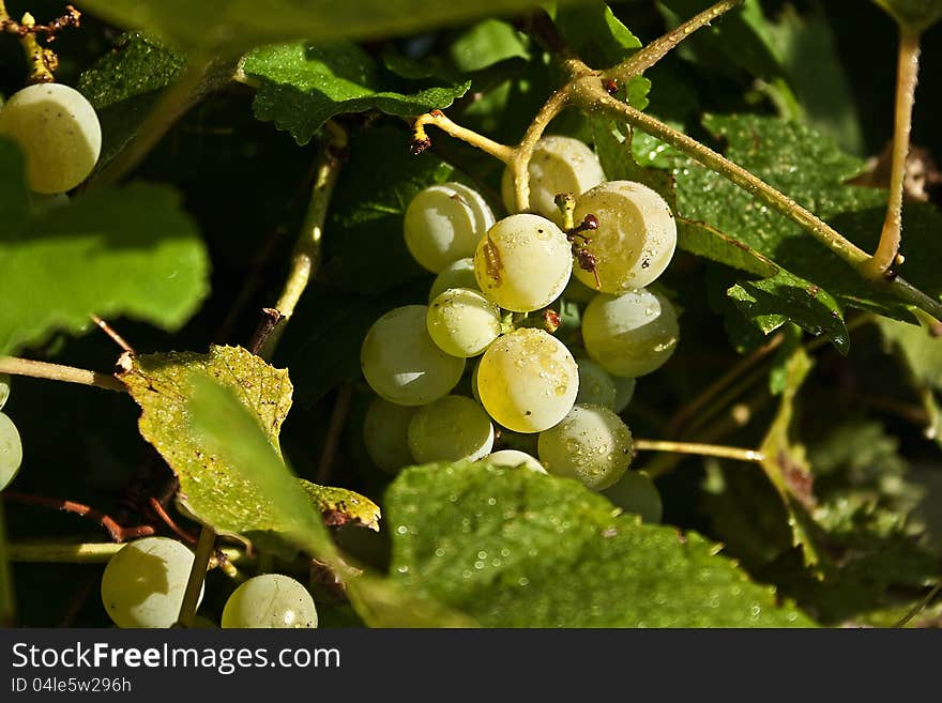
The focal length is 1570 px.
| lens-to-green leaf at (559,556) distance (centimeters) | 20 |
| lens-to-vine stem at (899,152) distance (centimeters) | 22 |
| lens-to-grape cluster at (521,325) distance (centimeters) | 23 |
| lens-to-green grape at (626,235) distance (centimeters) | 23 |
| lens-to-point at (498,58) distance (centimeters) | 28 |
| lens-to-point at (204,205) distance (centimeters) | 29 |
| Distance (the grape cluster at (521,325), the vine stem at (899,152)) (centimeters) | 6 |
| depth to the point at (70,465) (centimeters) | 28 |
